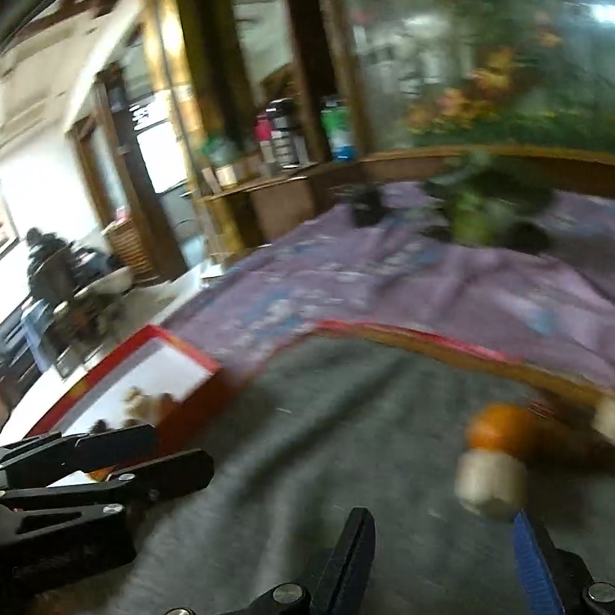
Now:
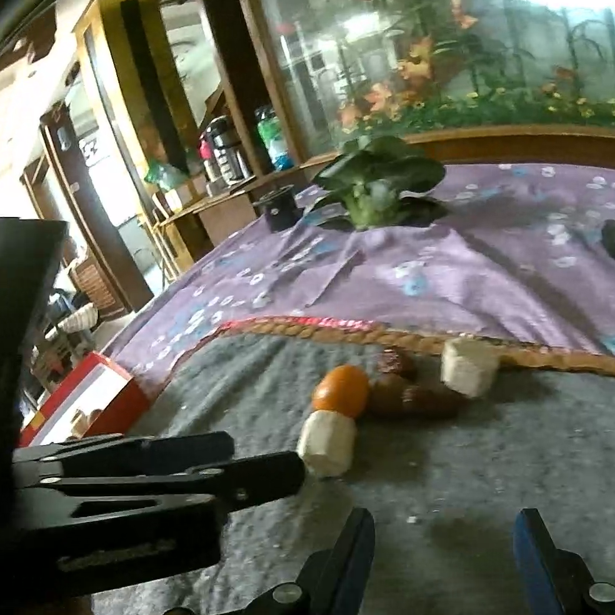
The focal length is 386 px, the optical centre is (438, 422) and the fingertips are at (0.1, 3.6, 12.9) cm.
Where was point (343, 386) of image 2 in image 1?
[514, 427]
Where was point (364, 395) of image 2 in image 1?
[533, 439]
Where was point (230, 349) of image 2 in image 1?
[340, 354]
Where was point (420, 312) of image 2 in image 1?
[555, 353]
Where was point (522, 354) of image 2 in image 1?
out of view
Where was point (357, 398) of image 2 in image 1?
[528, 441]
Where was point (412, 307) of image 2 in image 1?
[546, 345]
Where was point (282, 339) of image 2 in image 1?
[406, 354]
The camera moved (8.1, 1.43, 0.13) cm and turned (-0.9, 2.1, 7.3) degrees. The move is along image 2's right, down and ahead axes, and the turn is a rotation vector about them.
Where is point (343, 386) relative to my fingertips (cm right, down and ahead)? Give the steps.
In image 1: (514, 427)
Lens distortion: small
With the camera's turn undone = (514, 427) rotated by (0.9, -2.1, -7.3) degrees = (499, 412)
Shift in x = 499 - 343 = 156 px
Pixels from centre = 499 - 438 = 61 px
Depth = (focal length * move right - pixels from centre * move ahead) / shift = (386 * 8.1 - 61 * 0.13) / 156 = (3126.6 - 7.93) / 156 = 3118.67 / 156 = 20.0 cm
Right of the camera ≈ -5.1 cm
Down from the camera ≈ -1.9 cm
From the fingertips = (right, down, depth) - fingertips = (-5.1, -1.9, 20.0) - (0.1, 3.6, 12.9) = (-5.2, -5.5, 7.1) cm
Between the fingers? no
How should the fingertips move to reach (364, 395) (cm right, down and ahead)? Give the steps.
In image 1: (533, 439)
Lens distortion: small
With the camera's turn undone = (533, 439) rotated by (0.9, -2.1, -7.3) degrees = (519, 422)
Shift in x = 519 - 364 = 155 px
Pixels from centre = 519 - 438 = 81 px
Depth = (focal length * move right - pixels from centre * move ahead) / shift = (386 * 8.1 - 81 * 0.13) / 155 = (3126.6 - 10.53) / 155 = 3116.07 / 155 = 20.1 cm
Right of the camera = (x - centre x) * depth / focal length = (364 - 438) * 20.1 / 386 = -3.9 cm
Down from the camera = (y - centre y) * depth / focal length = (395 - 422) * 20.1 / 386 = -1.4 cm
From the fingertips = (right, down, depth) - fingertips = (-3.9, -1.4, 20.1) - (0.1, 3.6, 12.9) = (-4.0, -5.0, 7.2) cm
Between the fingers? no
